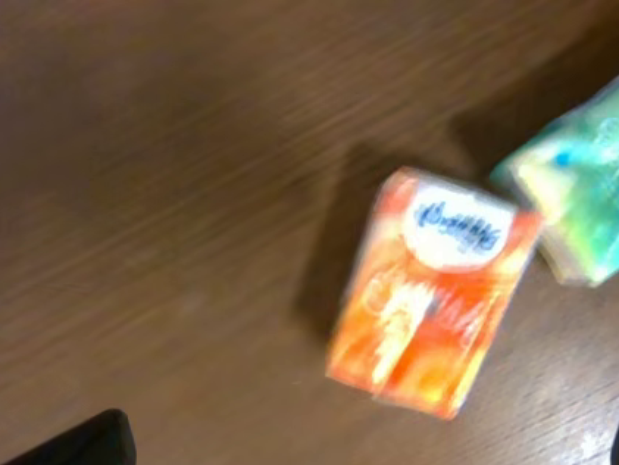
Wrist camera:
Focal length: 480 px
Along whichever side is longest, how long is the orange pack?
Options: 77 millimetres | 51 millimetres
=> 77 millimetres
